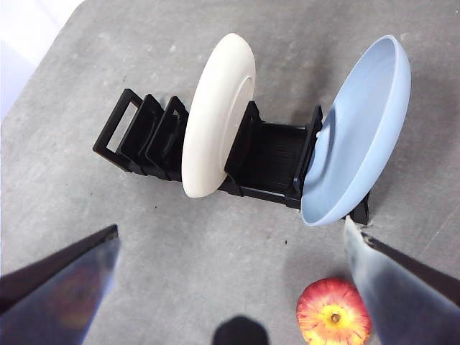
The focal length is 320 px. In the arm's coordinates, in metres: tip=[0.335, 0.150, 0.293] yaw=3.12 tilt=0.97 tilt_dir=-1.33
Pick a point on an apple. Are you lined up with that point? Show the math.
Apple: at (334, 313)
Going straight down, the gripper lands at: (312, 312)
Gap right in the picture ≈ 0.020 m
Gap up in the picture ≈ -0.001 m
Picture right, in the arm's axes = (cos(yaw), sin(yaw)) = (cos(3.12), sin(3.12)) = (-1.000, 0.022)
Picture up, in the arm's axes = (-sin(yaw), cos(yaw)) = (-0.022, -1.000)
Move = gap right * picture right + gap up * picture up = 0.020 * (-1.000, 0.022) + (-0.001) * (-0.022, -1.000) = (-0.020, 0.001) m
Goal = tip + move = (0.335, 0.150) + (-0.020, 0.001) = (0.315, 0.151) m
Length of the move = sqrt((-0.020)^2 + 0.001^2) = 0.02002 m
Lined up (within 0.02 m)? 0.02002 >= 0.02, so no
